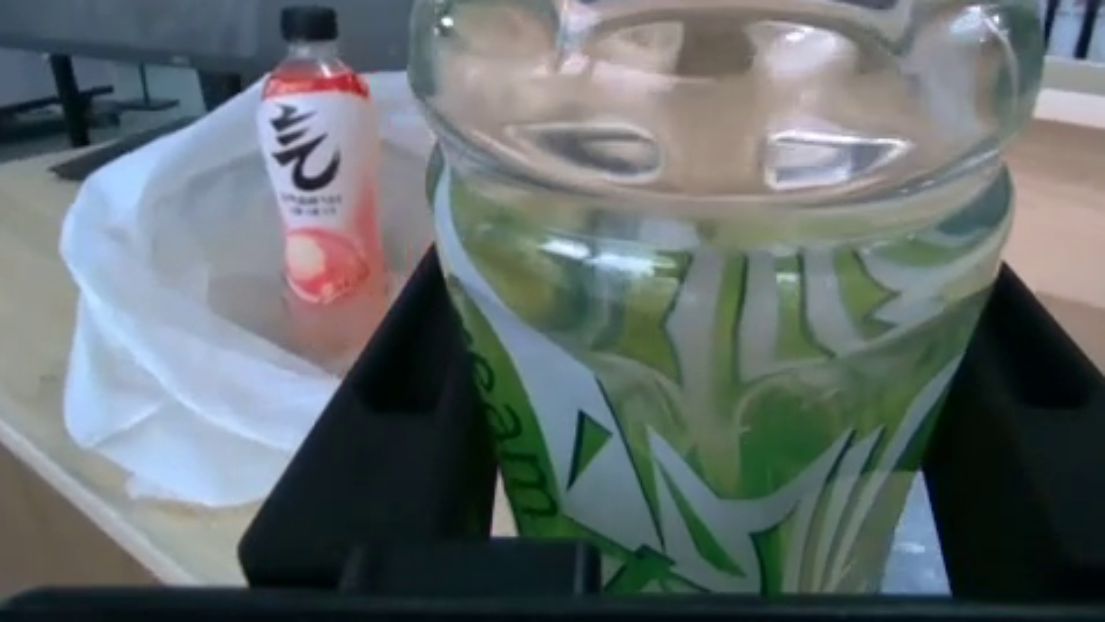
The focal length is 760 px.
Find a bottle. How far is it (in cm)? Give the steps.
Position in the image: (315, 116)
Endpoints: (276, 196), (378, 179)
Size in pixels = sqrt((378 - 276)^2 + (196 - 179)^2) = 103 px
Real size ≈ 5.8 cm
Distance = focal length * real size / size in pixels = 760 * 5.8 / 103 = 42.8 cm
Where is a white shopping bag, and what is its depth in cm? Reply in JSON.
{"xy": [193, 405], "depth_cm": 38.4}
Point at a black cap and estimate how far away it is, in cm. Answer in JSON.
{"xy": [310, 19], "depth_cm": 42.6}
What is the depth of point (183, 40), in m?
0.776
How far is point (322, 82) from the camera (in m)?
0.424
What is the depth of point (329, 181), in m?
0.439
